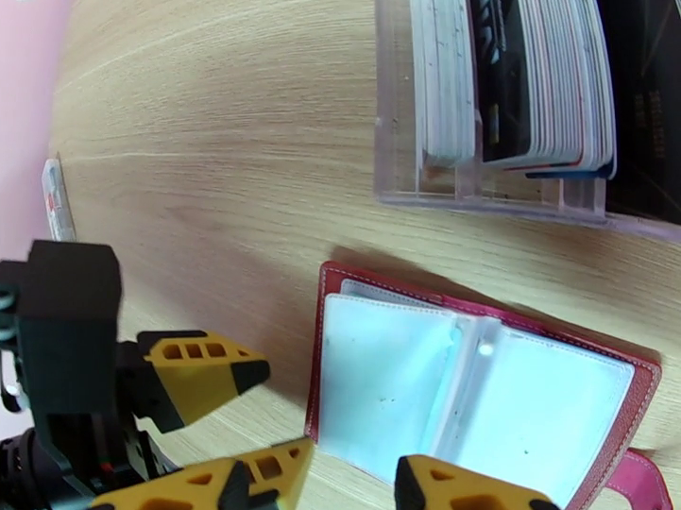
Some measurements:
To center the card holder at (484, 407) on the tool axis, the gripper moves 6.6 centimetres to the right and 2.8 centimetres down.
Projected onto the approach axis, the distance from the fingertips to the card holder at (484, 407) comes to 4.7 centimetres.
